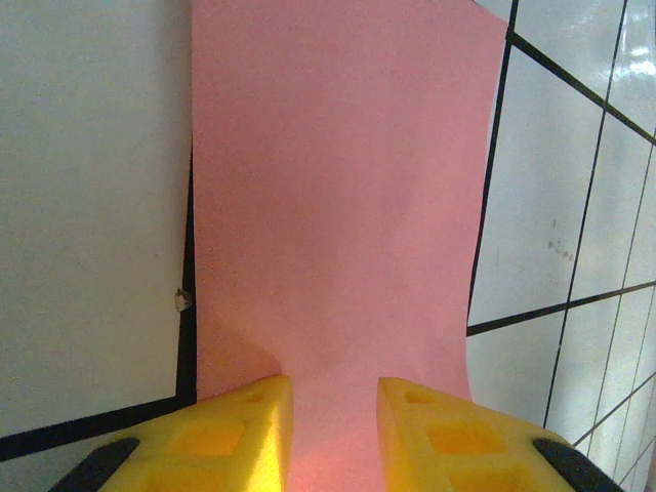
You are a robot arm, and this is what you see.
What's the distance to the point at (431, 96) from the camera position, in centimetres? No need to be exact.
Close to 11 cm.
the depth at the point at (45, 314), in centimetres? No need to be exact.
Approximately 6 cm.
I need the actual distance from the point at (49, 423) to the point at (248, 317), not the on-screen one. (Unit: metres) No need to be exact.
roughly 0.04 m
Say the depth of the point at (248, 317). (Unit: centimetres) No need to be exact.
Roughly 8 cm from the viewpoint.
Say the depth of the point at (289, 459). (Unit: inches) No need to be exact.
Estimated at 4 in.
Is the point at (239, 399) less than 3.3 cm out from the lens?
no
